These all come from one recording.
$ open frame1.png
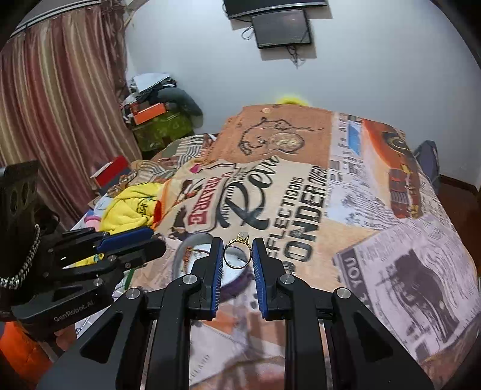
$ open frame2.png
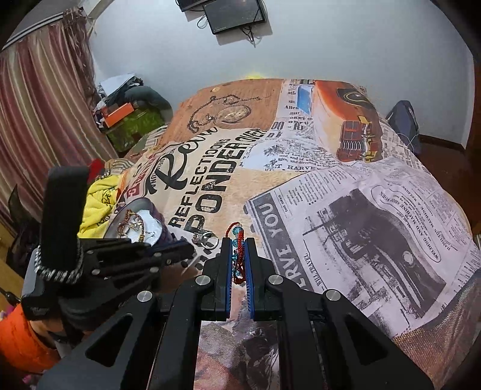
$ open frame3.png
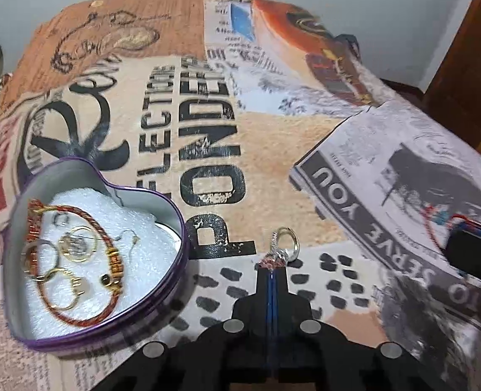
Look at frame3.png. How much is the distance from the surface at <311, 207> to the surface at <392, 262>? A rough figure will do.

Around 3 in, point to point.

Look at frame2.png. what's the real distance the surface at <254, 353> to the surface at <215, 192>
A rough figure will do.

Roughly 8 in in a straight line.

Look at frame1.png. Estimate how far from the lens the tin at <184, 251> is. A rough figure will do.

Looks like 10 in.

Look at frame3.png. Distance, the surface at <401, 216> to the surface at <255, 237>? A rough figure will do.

~5 in

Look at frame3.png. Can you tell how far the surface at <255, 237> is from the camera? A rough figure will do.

About 6 in from the camera.

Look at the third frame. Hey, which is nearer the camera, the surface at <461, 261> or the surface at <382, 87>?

The surface at <461, 261> is nearer.

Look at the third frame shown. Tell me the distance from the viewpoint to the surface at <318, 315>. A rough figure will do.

Roughly 5 in from the viewpoint.

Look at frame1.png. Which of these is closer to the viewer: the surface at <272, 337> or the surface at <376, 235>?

It's the surface at <272, 337>.

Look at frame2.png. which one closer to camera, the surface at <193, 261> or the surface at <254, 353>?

Pretty sure it's the surface at <254, 353>.

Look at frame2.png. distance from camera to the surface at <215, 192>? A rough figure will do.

10 in or so.

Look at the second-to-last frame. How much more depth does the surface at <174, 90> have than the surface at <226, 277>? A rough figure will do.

Around 55 in, I think.

